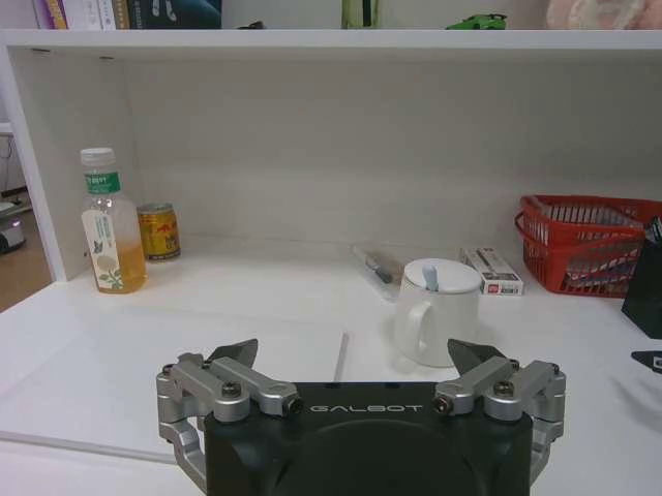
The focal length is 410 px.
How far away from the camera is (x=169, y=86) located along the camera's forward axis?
2.386 feet

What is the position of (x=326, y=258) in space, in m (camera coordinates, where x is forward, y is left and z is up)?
(0.727, 0.013, -0.009)

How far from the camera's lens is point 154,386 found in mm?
397

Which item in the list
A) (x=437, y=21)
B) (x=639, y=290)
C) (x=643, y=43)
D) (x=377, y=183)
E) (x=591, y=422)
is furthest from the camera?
(x=377, y=183)

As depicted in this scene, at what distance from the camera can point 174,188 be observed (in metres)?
0.801

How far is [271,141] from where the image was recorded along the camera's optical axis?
74.4cm

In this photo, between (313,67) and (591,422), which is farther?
(313,67)

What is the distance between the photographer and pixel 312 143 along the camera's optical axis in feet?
2.418

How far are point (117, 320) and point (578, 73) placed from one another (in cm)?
77.2

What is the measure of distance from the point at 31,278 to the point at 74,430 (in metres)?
2.445

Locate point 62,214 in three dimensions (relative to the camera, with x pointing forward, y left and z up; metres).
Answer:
(0.608, 0.409, 0.060)

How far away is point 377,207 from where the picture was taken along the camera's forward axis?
2.519ft

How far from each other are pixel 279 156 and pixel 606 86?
555 millimetres

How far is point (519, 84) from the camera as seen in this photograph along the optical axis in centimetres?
66.2

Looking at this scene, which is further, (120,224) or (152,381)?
(120,224)

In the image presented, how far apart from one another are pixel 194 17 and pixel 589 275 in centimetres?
70.4

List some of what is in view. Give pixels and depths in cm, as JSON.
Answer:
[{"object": "gold-and-red drink can", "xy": [157, 231], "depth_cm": 67.6}, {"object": "white lidded mug", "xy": [437, 310], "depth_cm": 42.4}, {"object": "white cap", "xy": [98, 157], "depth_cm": 53.4}]

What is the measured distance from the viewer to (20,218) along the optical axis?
3.212 m
